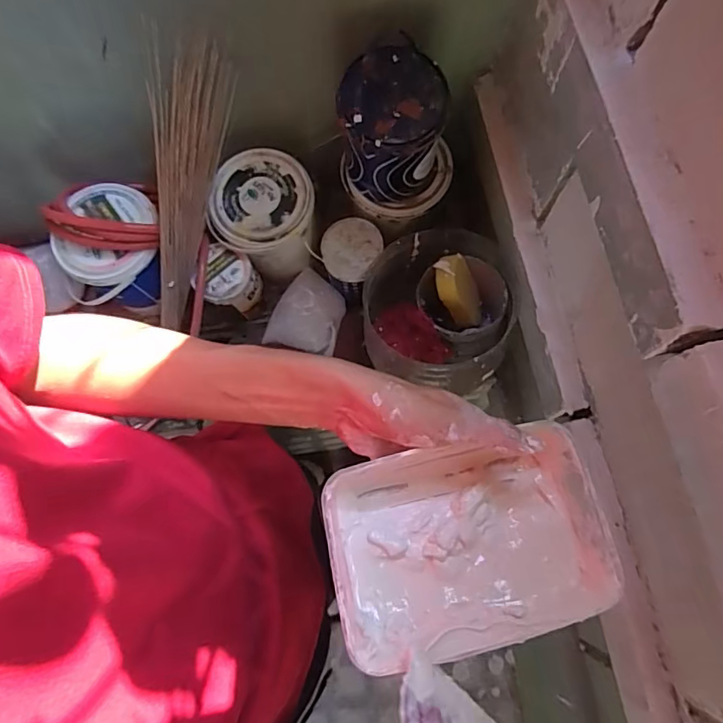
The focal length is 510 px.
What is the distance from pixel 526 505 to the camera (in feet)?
1.137

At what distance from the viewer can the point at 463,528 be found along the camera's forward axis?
33.0 centimetres

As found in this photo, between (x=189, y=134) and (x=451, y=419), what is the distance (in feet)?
2.047

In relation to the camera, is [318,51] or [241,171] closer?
[318,51]

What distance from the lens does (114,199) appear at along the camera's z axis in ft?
2.749

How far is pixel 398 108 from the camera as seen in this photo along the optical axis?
0.681 meters

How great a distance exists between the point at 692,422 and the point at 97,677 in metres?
0.440

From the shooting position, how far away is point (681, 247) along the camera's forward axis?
1.375 ft

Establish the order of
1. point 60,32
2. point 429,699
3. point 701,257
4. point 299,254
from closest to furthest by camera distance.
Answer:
1. point 429,699
2. point 701,257
3. point 60,32
4. point 299,254

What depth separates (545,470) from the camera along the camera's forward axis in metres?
0.356

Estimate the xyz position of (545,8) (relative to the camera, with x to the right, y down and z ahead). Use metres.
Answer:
(0.200, -0.382, 0.545)

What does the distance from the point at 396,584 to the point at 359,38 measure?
74.5cm

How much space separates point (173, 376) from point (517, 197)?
0.607 metres

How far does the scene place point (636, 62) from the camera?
0.470m

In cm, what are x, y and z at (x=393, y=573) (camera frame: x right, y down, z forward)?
(2.0, 13.6, 32.5)

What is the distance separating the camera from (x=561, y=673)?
2.760 ft

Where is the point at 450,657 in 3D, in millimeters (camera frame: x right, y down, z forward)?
(50, 165, 284)

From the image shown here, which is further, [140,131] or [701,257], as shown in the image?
[140,131]

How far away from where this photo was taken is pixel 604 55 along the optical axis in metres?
0.495

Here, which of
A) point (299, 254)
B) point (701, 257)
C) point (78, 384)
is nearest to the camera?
point (78, 384)

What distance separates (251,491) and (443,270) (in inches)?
18.46

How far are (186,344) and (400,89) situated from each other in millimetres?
514
